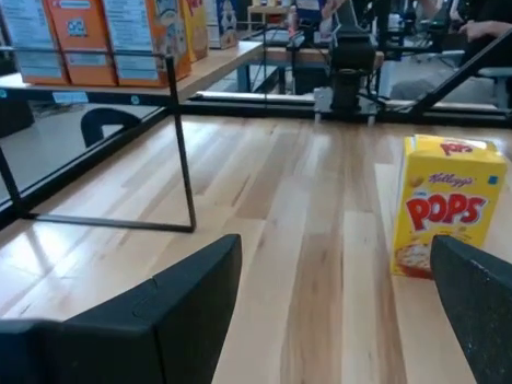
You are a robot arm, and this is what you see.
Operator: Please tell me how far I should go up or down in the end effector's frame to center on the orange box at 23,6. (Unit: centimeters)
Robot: Up by 10.1 cm
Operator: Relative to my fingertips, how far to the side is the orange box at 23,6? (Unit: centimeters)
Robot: Left by 25.2 cm
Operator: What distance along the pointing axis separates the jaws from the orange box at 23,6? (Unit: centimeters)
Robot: 23.4 cm
